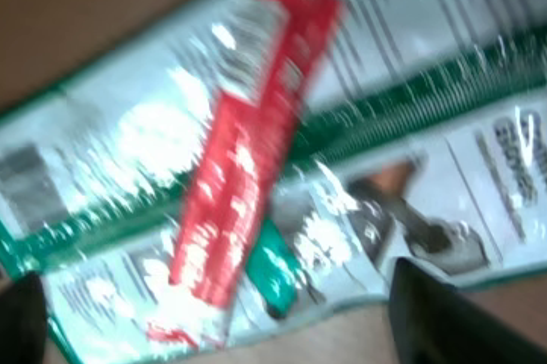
Query: Which side edge of the image is the blurred green-and-white packet near column 455, row 160 not close to, left or right?
Result: Left.
Query: Wiping the photo from its left edge toward its right edge, which gets reached sooner, the red strip near column 243, row 160 or the blurred green-and-white packet near column 455, row 160?
Result: The red strip.
